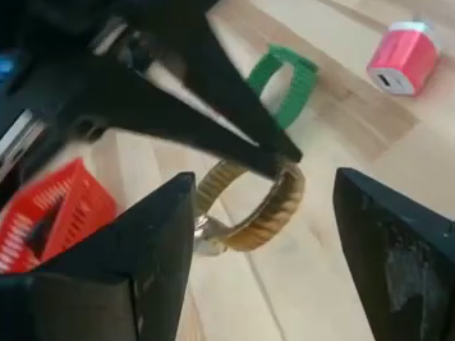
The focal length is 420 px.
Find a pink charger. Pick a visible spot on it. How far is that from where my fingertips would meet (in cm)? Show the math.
Where the fingertips would meet: pixel (269, 190), depth ≈ 11.0 cm
Pink charger: pixel (405, 56), depth ≈ 23.7 cm
Forward = object depth − fingertip depth = 23.7 − 11.0 = 12.7 cm
Right of the fingertips ≈ 9.0 cm
Down from the fingertips ≈ -5.4 cm
Distance = √(forward² + right² + down²) = √(12.7² + 9.0² + (-5.4)²) = 16.5 cm
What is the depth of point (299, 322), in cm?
21.0
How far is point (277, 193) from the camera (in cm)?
13.2
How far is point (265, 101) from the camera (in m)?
0.34
